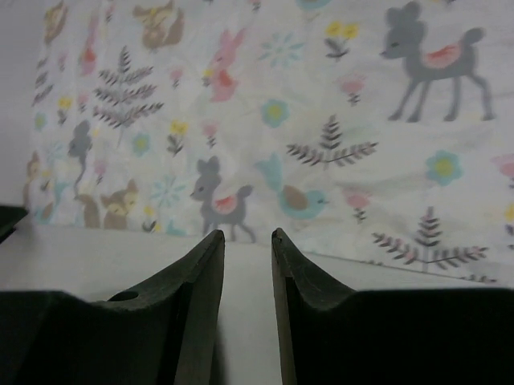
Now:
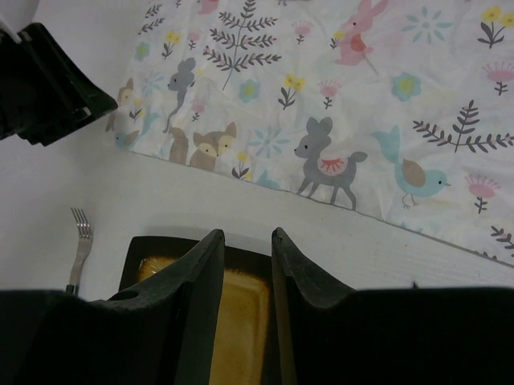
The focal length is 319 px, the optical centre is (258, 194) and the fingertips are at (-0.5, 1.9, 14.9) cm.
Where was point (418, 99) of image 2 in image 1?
[288, 123]
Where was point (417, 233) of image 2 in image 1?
[311, 254]
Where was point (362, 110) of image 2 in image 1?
[242, 143]
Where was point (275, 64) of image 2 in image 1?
[159, 113]
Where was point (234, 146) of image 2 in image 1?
[138, 201]
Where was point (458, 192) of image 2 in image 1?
[338, 207]
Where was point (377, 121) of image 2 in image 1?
[256, 152]
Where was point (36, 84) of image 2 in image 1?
out of view
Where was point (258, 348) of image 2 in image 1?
out of view
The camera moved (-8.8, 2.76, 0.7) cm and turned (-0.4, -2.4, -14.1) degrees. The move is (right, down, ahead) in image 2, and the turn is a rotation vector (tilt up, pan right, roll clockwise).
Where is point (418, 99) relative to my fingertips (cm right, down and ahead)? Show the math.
In image 1: (288, 123)
Lens distortion: small
Corrected for the turn = (288, 123) rotated by (0.4, 2.4, 14.1) degrees = (318, 131)
Parallax in x = 318 - 418 = -100 px
Pixels from centre = 318 - 258 = 60 px
Depth = (focal length * move right - pixels from centre * move ahead) / parallax = (319 * (-8.8) - 60 * 0.7) / (-100) = (-2807.2 - 42) / (-100) = -2849.2 / (-100) = 28.5 cm
Right of the camera ≈ 14.5 cm
Down from the camera ≈ -8.6 cm
Offset = (right, down, depth) - fingertips = (14.5, -8.6, 28.5) - (-0.5, 1.9, 14.9) = (15.0, -10.5, 13.6) cm
Between the fingers? no
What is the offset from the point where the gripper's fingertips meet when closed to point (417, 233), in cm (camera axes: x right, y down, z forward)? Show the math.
In image 1: (311, 254)
Lens distortion: small
Corrected for the turn = (311, 254) rotated by (0.4, 2.4, 14.1) degrees = (309, 265)
Parallax in x = 309 - 417 = -108 px
Pixels from centre = 309 - 258 = 51 px
Depth = (focal length * move right - pixels from centre * move ahead) / parallax = (319 * (-8.8) - 51 * 0.7) / (-108) = (-2807.2 - 35.7) / (-108) = -2842.9 / (-108) = 26.3 cm
Right of the camera ≈ 13.2 cm
Down from the camera ≈ 3.3 cm
Offset = (right, down, depth) - fingertips = (13.2, 3.3, 26.3) - (-0.5, 1.9, 14.9) = (13.7, 1.4, 11.4) cm
Between the fingers? no
